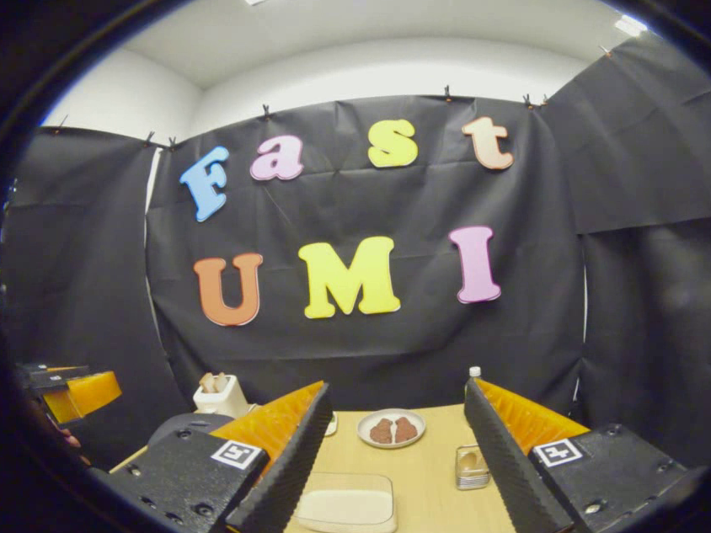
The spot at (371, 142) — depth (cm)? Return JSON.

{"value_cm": 103.2}

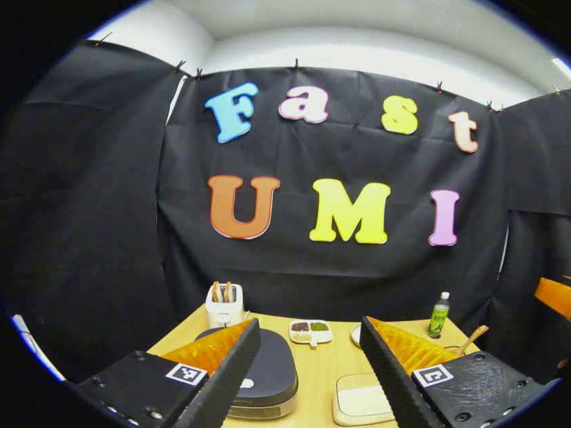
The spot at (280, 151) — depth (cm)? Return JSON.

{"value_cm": 92.2}

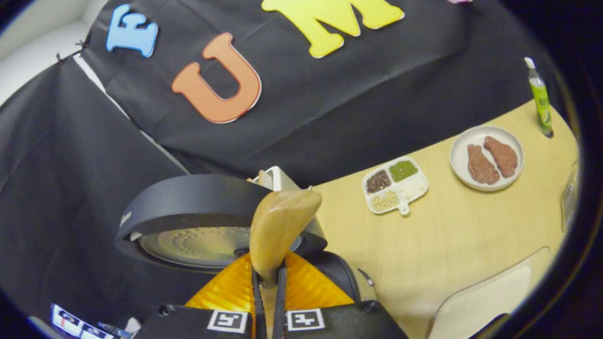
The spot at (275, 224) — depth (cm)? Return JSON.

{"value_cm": 9.9}

